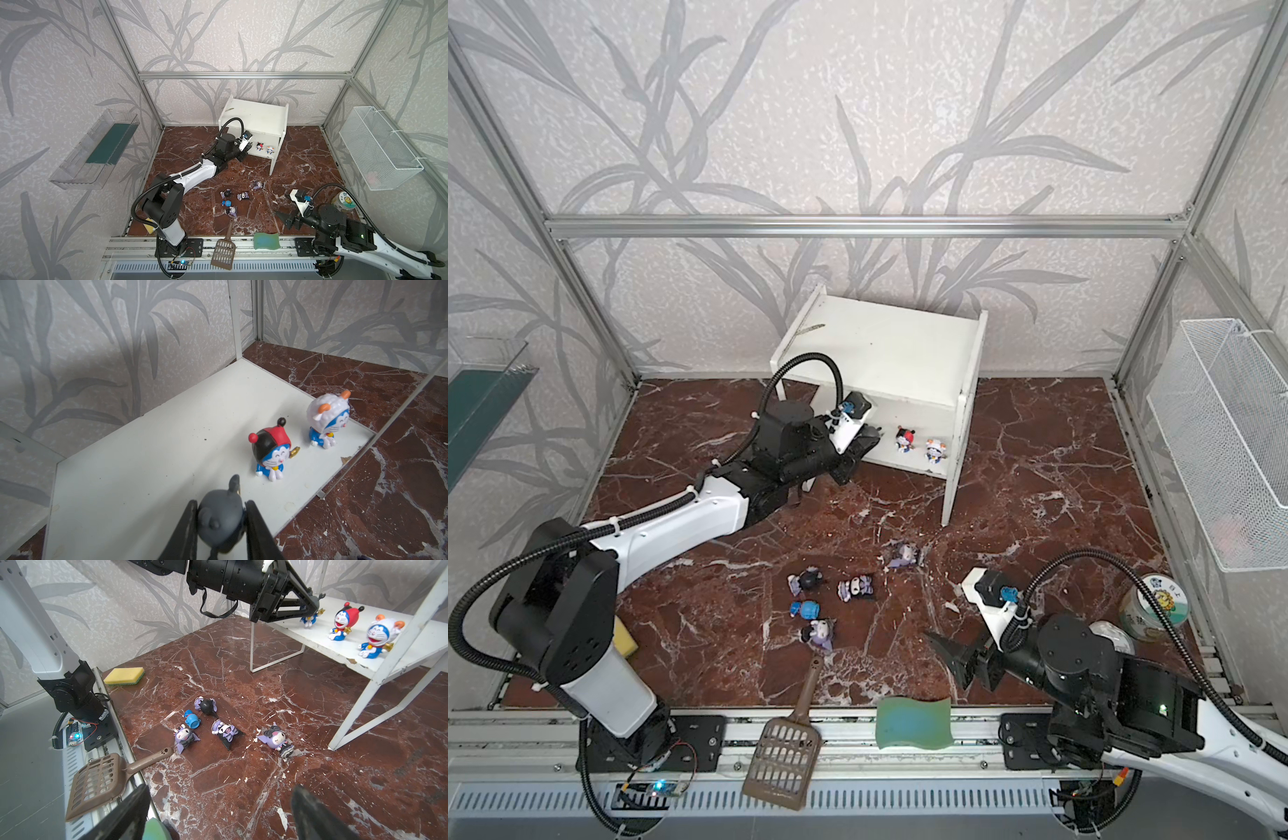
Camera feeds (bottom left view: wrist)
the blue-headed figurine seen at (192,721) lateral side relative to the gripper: left
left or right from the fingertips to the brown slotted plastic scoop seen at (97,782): left
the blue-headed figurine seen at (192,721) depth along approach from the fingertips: 243 millimetres
